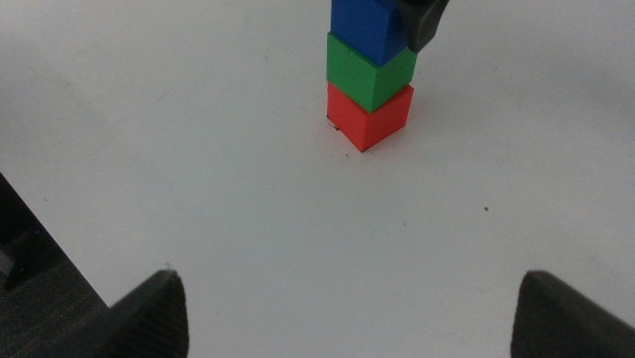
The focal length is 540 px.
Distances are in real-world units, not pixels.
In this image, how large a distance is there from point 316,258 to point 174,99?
200 mm

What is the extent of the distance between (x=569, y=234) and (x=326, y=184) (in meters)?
0.196

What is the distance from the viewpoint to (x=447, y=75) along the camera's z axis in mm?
506

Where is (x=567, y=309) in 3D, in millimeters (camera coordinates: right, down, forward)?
(44, 23, 96)

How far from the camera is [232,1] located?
21.62 inches

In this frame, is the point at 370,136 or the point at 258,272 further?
the point at 370,136

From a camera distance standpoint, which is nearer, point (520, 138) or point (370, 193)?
point (370, 193)

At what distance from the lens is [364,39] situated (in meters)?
0.363

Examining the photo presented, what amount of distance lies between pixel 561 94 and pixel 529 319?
1.445 feet

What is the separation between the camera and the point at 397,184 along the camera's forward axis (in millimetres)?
447

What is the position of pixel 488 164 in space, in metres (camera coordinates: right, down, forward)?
(0.145, -0.012, 0.458)

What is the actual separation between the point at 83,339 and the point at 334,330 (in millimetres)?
317

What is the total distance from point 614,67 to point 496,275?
256 mm

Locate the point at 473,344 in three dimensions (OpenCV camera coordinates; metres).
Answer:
(0.111, 0.117, 0.384)

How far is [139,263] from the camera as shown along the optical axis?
16.16 inches

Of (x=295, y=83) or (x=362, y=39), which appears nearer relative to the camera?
(x=362, y=39)

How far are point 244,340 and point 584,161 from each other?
318 mm

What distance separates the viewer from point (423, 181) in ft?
1.471

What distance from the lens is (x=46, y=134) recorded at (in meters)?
0.467

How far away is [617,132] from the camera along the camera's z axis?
0.476m

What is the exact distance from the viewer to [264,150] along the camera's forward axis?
1.514 ft

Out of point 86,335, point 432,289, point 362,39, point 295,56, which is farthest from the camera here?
point 295,56

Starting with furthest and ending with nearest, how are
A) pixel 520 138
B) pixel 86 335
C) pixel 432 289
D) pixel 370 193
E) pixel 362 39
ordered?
1. pixel 520 138
2. pixel 370 193
3. pixel 432 289
4. pixel 362 39
5. pixel 86 335
